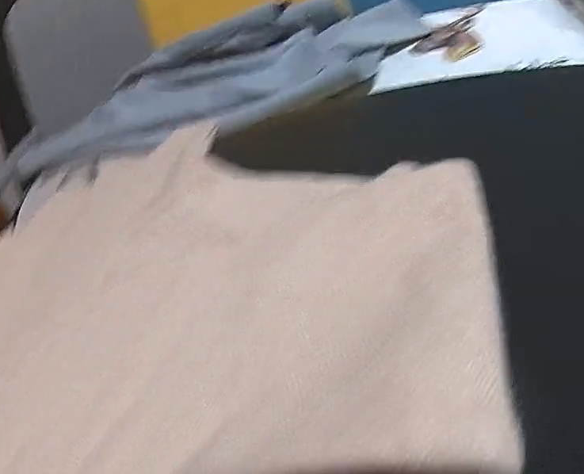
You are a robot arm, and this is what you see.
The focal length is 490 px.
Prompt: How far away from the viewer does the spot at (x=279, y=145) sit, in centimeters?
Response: 33.7 cm.

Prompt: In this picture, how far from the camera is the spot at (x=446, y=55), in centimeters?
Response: 63.9 cm.

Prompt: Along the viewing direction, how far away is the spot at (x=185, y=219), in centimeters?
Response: 28.1 cm.

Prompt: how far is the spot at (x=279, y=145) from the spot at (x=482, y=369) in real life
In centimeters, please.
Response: 23.3 cm.

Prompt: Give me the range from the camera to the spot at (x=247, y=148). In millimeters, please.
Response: 354 mm.

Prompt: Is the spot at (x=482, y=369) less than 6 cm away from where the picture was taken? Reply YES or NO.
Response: NO.

